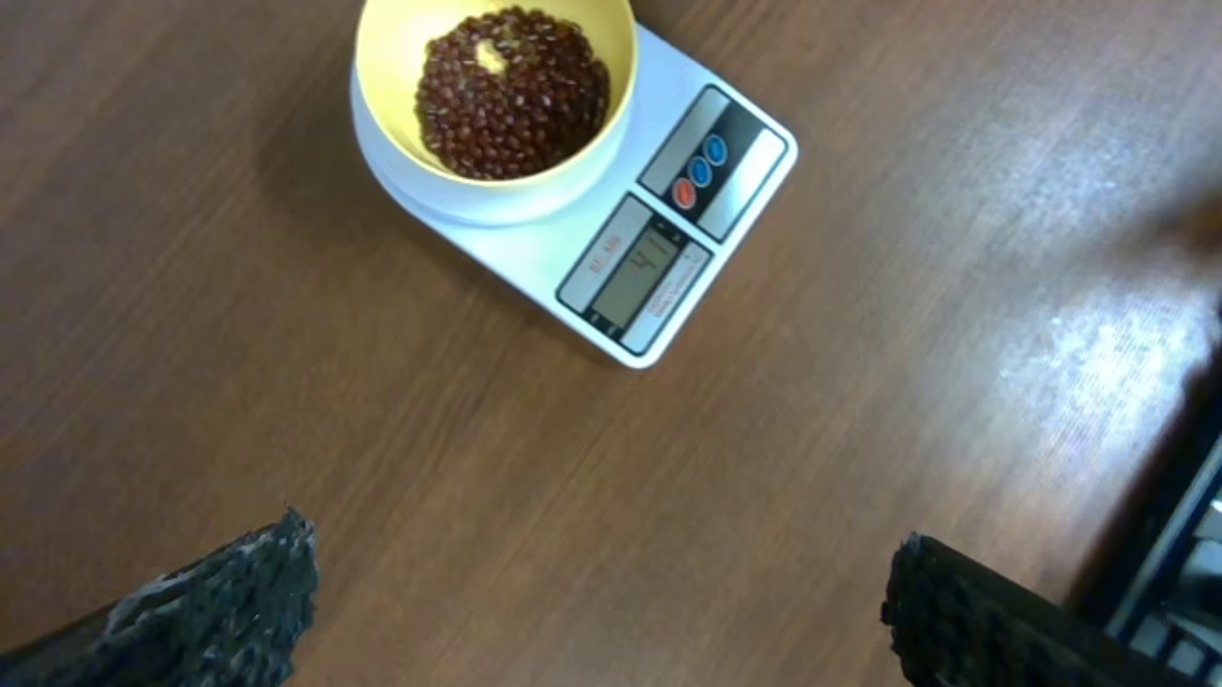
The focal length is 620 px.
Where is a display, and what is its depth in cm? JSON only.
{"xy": [642, 268], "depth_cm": 31.9}
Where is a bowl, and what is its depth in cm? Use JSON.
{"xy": [405, 27], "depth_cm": 28.5}
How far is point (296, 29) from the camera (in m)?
0.35
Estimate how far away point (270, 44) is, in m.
0.35
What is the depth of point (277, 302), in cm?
33.6
